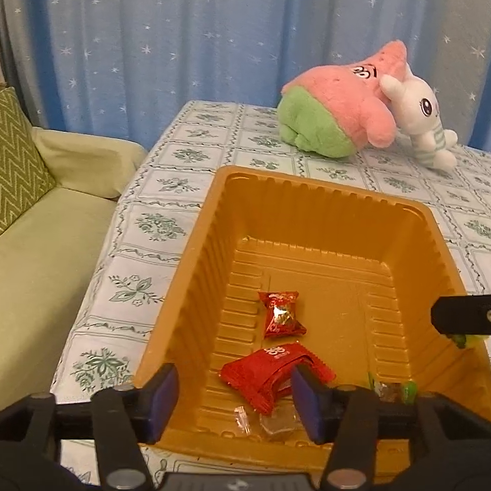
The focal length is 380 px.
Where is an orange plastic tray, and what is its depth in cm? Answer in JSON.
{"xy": [192, 284], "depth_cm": 23.9}
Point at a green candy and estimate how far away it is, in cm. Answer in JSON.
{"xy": [393, 389], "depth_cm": 24.0}
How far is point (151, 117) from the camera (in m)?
1.014
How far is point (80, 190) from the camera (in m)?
1.056
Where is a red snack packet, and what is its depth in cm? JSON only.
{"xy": [273, 372], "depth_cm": 23.5}
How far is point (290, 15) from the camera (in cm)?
75.6
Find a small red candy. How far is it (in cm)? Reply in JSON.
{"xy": [281, 314], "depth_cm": 28.7}
